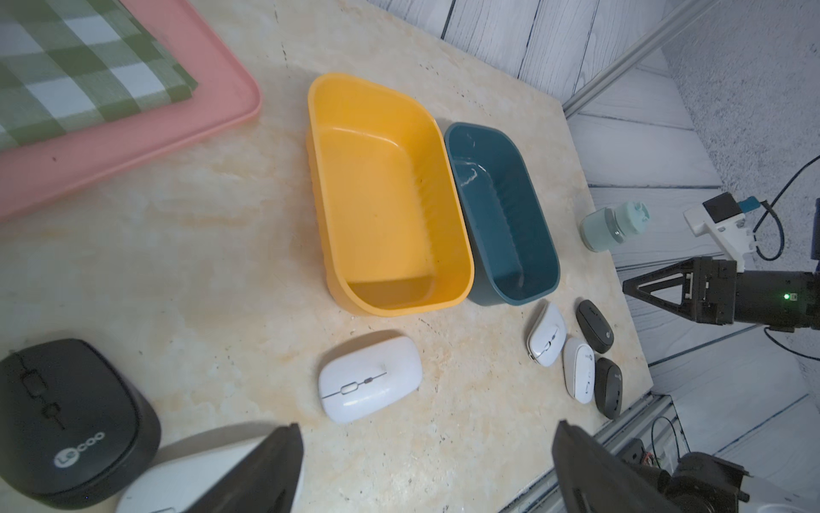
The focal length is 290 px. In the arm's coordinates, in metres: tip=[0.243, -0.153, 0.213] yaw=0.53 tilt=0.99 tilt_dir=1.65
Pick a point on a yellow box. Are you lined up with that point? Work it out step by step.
Yellow box: at (388, 210)
Where the gripper would land if it went straight down: (292, 407)
Offset right in the image ≈ 0.080 m
Offset up in the image ≈ 0.207 m
Image right, in the arm's axes = (cos(yaw), sin(yaw)) = (cos(0.53), sin(0.53)) = (0.863, 0.506)
Image up, in the arm's axes = (-sin(yaw), cos(yaw)) = (-0.506, 0.863)
Move = offset right * image right + offset up * image up = 0.080 * (0.863, 0.506) + 0.207 * (-0.506, 0.863) = (-0.036, 0.219) m
Goal = tip + move = (0.243, -0.153) + (-0.036, 0.219) = (0.207, 0.066) m
Distance to move = sqrt((-0.036)^2 + 0.219^2) = 0.222 m
Lined up (within 0.02 m)? 0.222 >= 0.02, so no
